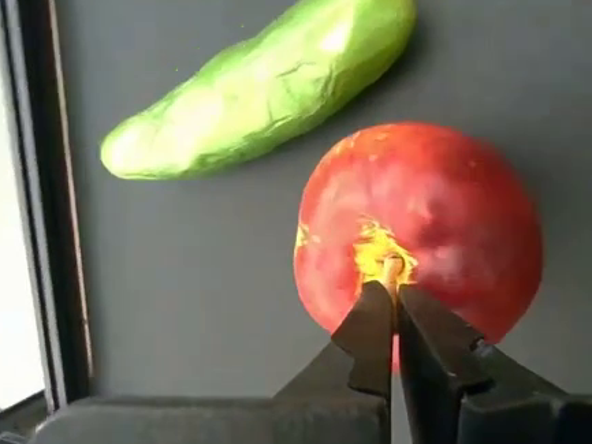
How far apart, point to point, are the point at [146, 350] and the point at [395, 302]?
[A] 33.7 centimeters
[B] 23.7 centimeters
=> B
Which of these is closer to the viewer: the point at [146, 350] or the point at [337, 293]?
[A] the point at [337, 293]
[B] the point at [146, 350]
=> A
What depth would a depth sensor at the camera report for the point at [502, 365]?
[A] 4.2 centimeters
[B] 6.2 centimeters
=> B
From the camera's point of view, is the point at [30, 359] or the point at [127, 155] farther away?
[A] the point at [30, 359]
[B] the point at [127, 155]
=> A
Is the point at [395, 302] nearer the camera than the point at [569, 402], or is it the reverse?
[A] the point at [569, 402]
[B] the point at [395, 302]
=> A
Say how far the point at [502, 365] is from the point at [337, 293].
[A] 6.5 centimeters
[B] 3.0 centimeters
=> A
